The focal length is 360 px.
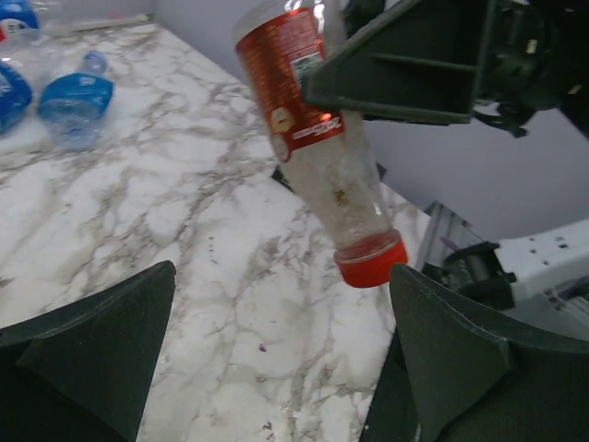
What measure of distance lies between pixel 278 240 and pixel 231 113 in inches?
11.32

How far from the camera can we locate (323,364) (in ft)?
1.384

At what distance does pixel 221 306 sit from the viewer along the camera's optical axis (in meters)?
0.415

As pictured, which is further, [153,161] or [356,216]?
[153,161]

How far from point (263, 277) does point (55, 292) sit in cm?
22.5

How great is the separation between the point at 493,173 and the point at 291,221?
1.352 ft

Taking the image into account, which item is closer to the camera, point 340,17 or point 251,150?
point 340,17

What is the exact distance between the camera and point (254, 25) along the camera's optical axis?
156 mm

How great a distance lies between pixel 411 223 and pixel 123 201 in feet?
1.626

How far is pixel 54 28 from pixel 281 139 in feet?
2.088

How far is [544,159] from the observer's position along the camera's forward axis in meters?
0.629

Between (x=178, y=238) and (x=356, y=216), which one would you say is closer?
(x=356, y=216)

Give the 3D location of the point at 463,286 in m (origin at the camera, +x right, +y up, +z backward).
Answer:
(0.206, -0.080, -0.434)

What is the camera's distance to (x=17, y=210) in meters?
0.388

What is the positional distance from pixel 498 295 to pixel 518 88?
27.4cm

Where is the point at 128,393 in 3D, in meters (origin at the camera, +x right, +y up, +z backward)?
(-0.050, -0.052, -0.108)

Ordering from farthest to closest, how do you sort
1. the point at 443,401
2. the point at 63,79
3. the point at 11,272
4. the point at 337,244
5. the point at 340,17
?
1. the point at 63,79
2. the point at 11,272
3. the point at 337,244
4. the point at 340,17
5. the point at 443,401

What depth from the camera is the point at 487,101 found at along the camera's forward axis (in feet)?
0.740

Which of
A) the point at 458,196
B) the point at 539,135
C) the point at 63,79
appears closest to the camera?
the point at 63,79

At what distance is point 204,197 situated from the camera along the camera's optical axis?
511 mm

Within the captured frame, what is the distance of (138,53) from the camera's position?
2.204 ft

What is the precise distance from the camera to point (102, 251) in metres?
0.399

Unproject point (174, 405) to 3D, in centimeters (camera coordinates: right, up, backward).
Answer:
(-11.2, -17.1, -33.1)
